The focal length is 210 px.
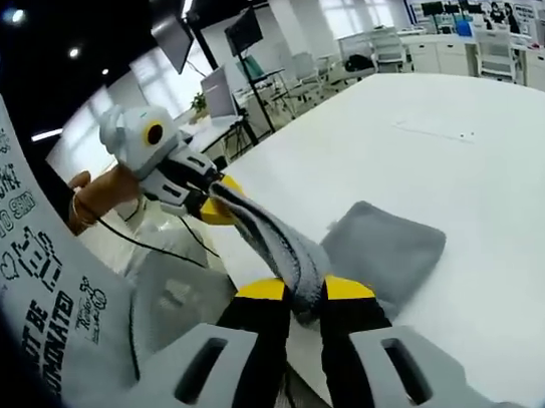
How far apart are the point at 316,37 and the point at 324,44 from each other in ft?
0.83

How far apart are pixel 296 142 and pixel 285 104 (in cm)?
283.6

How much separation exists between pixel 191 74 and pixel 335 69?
3120 mm

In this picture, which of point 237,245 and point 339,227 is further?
point 237,245

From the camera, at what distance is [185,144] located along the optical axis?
256mm

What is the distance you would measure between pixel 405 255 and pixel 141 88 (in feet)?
16.75

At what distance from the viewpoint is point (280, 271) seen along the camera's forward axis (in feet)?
0.34

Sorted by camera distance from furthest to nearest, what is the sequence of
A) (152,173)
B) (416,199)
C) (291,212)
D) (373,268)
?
(291,212) → (416,199) → (373,268) → (152,173)

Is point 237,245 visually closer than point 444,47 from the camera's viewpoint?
Yes

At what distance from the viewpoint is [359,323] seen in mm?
64

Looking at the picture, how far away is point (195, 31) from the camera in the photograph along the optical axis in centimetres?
70.5

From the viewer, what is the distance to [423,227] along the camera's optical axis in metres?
0.28

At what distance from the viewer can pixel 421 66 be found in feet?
5.77

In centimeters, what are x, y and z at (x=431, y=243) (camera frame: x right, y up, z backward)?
(23.5, -6.7, -25.2)

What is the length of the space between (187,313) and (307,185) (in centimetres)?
38.0

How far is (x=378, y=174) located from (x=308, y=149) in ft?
0.89

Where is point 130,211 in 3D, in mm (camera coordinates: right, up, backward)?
(-2985, -226, -3745)

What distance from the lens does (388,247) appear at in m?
0.29

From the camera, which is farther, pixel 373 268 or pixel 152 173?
pixel 373 268

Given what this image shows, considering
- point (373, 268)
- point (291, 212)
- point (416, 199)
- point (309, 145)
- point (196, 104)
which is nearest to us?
point (373, 268)

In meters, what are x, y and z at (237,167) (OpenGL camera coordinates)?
(-0.132, 0.133, -0.779)

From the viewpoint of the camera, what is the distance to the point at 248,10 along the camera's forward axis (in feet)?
4.19

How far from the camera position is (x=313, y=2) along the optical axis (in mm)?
3002
